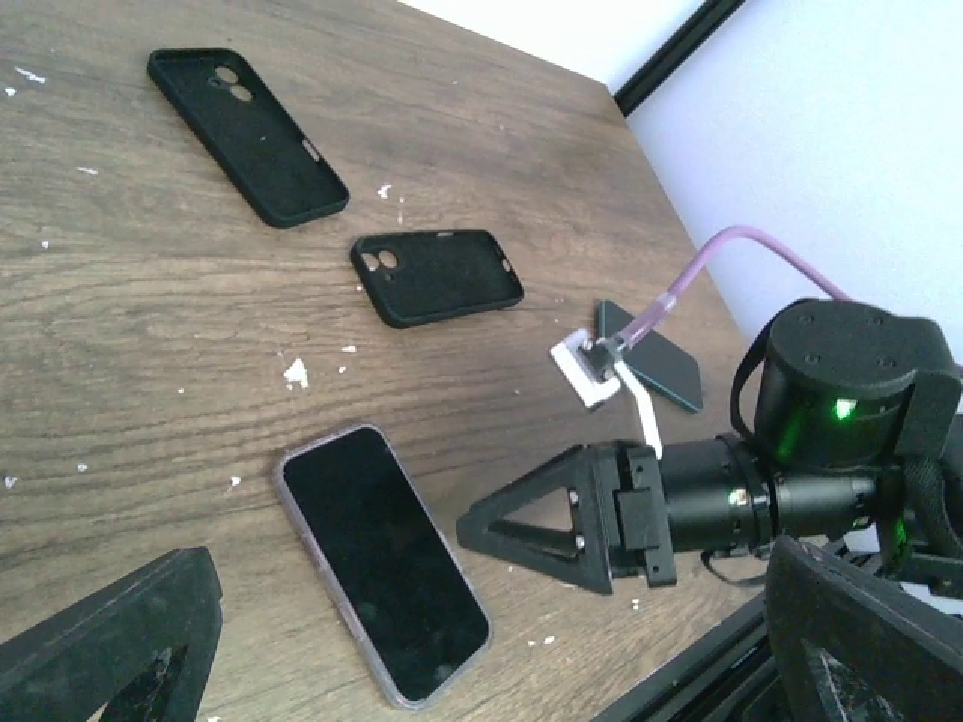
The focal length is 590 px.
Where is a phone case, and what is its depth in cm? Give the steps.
Location: (226, 104)
Opposite edges: (182, 50), (315, 217)
Span in the image = sqrt((315 - 182)^2 + (217 - 50)^2) = 213 px
Real span: about 15.6 cm
Distance = focal length * real span / span in the image = 590 * 15.6 / 213 = 43.2 cm
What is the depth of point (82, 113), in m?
0.35
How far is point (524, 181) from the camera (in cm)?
62.5
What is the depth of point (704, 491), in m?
0.29
